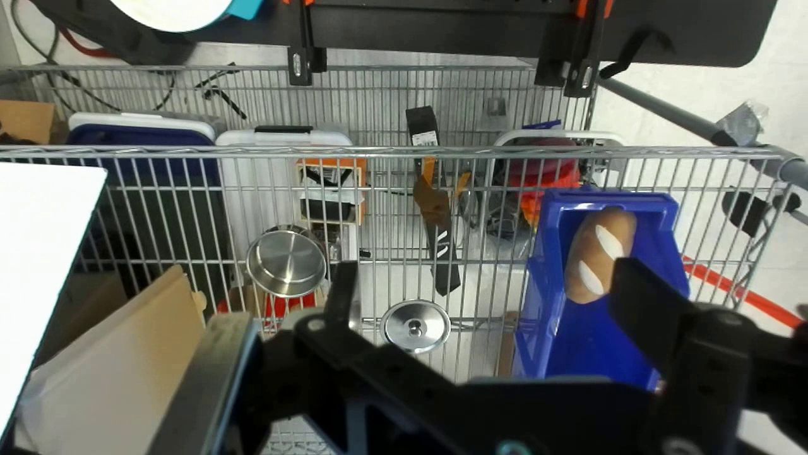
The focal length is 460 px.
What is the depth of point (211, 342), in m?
0.110
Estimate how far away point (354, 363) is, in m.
0.095
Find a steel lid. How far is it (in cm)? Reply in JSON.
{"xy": [416, 323], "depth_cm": 62.3}
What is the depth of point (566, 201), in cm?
48.1
